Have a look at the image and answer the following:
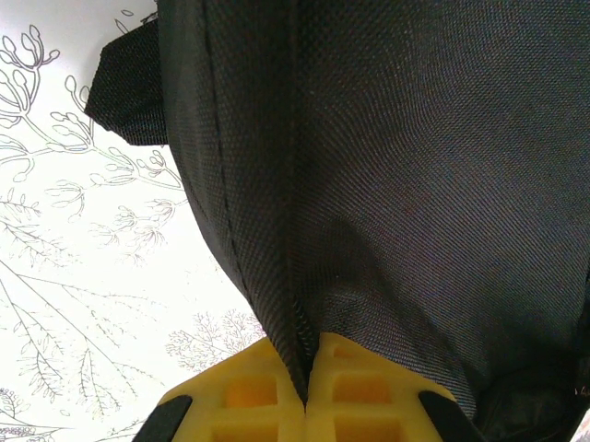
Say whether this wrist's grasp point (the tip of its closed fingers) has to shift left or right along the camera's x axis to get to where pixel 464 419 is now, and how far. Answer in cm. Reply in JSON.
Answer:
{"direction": "right", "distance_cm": 2.5}

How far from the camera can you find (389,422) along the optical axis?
0.059 metres

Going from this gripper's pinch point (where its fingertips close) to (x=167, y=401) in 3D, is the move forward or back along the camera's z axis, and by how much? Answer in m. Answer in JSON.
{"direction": "back", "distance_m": 0.031}

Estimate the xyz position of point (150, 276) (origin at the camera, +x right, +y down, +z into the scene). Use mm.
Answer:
(-71, 26, 171)

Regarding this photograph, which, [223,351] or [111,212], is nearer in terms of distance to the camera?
[111,212]

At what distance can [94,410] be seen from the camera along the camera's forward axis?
7.25 inches

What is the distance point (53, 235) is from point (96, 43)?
78 mm

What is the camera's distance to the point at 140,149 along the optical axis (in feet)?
0.491

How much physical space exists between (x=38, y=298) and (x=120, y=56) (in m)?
0.108

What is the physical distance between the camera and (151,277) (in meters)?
0.172

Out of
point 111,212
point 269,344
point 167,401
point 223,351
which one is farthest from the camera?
point 223,351

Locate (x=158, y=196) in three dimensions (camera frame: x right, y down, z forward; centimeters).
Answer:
(-6.2, -1.1, 15.9)

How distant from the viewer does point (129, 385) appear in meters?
0.187

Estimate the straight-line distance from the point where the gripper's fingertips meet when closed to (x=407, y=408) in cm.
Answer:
3.8

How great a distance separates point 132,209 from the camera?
15.7cm

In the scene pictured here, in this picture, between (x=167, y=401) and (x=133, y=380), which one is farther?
(x=133, y=380)

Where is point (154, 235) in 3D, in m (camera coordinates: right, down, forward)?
(-0.066, 0.006, 0.165)

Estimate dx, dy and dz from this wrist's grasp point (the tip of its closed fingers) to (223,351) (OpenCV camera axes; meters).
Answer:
(-0.044, 0.040, 0.110)

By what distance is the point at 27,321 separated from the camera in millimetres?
156

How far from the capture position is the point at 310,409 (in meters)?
0.062

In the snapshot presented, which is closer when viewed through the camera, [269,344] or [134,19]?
[269,344]

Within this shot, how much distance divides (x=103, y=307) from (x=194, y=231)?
0.180 ft

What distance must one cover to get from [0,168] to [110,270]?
0.189 feet

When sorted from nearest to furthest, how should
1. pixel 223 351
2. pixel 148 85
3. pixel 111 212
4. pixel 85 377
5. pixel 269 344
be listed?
1. pixel 269 344
2. pixel 148 85
3. pixel 111 212
4. pixel 85 377
5. pixel 223 351

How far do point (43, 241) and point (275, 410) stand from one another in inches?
5.31

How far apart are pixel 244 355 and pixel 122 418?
0.530 ft

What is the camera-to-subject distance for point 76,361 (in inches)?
6.73
